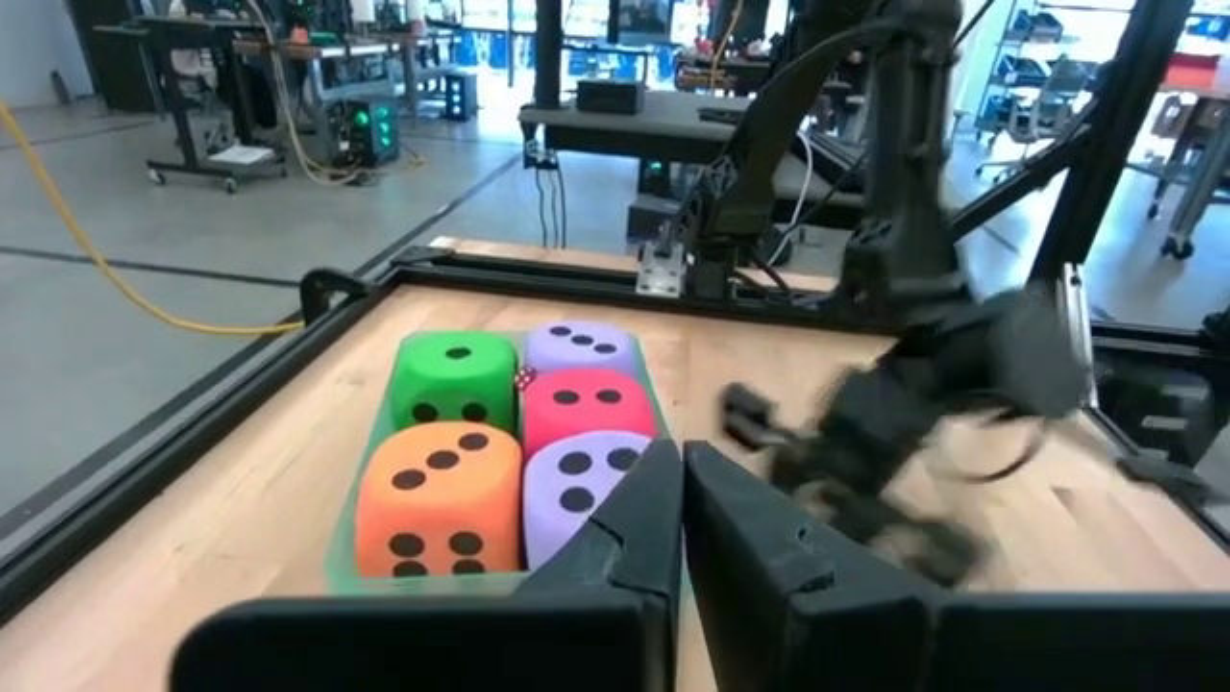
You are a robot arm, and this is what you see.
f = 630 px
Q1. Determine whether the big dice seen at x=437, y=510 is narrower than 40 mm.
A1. nope

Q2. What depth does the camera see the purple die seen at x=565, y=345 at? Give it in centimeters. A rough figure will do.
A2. about 46 cm

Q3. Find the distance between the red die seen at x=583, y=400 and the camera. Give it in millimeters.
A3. about 392 mm

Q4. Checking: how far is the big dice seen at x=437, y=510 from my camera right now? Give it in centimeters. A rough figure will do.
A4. about 30 cm

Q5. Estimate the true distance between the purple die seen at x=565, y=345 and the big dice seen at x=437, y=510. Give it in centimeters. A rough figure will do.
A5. about 18 cm

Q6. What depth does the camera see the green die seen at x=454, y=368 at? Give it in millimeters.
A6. about 421 mm

